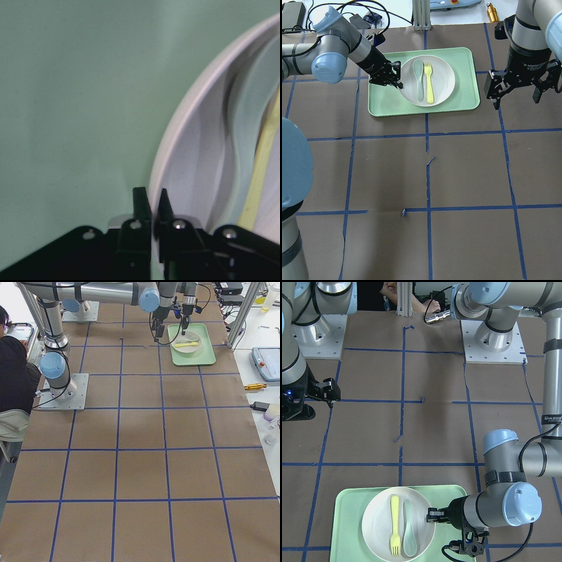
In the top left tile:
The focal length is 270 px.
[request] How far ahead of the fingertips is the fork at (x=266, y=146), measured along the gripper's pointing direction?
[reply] about 6.6cm
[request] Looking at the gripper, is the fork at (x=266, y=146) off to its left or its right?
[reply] right
